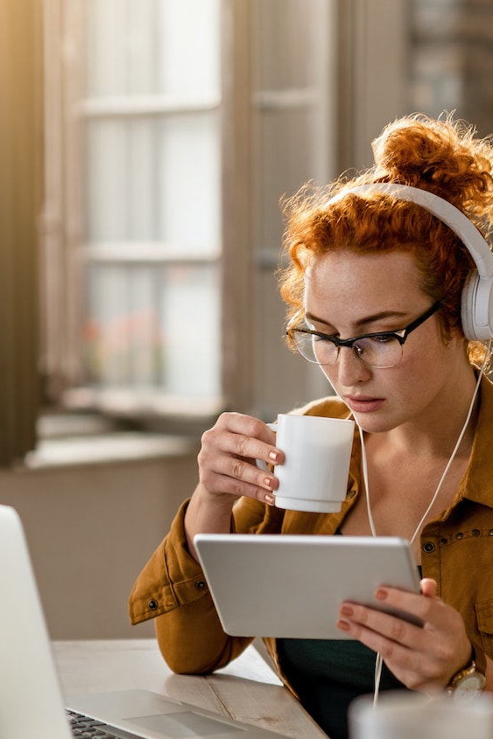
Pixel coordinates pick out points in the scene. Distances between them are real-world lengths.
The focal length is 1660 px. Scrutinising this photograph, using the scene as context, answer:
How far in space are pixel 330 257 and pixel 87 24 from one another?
2702 mm

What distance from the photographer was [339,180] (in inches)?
89.6

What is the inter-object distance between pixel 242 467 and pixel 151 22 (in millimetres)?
2717

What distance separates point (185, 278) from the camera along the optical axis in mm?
4389

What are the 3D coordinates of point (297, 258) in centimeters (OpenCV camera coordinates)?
(7, -14, 216)

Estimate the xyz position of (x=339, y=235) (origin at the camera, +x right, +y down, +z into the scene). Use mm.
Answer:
(116, -167, 2076)

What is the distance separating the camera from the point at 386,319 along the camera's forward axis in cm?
204

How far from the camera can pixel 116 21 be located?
453 centimetres

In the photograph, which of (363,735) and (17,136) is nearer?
(363,735)

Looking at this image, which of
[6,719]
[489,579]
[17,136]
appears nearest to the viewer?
[6,719]

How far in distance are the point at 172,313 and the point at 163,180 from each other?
1.19 ft

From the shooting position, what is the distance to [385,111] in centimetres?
425

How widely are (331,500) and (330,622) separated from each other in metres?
0.24

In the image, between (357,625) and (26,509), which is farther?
(26,509)

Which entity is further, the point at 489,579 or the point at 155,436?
the point at 155,436

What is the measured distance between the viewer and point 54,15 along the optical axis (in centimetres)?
462

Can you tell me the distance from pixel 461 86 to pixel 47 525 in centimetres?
154

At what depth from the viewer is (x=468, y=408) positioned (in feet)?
6.81

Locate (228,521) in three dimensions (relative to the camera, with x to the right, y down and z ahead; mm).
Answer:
(-22, 190, 2061)

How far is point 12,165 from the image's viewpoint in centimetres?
366

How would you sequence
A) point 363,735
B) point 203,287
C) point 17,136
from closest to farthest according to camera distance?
point 363,735 < point 17,136 < point 203,287

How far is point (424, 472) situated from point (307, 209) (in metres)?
0.37

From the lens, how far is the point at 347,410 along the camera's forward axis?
88.8 inches
